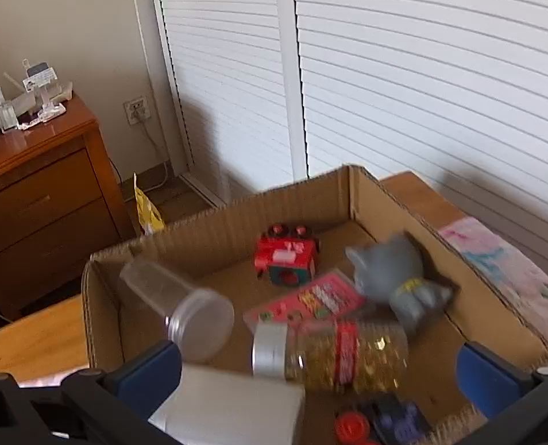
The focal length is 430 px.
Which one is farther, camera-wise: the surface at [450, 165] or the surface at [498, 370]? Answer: Probably the surface at [450, 165].
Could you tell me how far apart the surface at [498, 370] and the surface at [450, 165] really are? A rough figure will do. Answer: approx 0.48 m
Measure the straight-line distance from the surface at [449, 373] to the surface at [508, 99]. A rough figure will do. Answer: Close to 0.32 m.
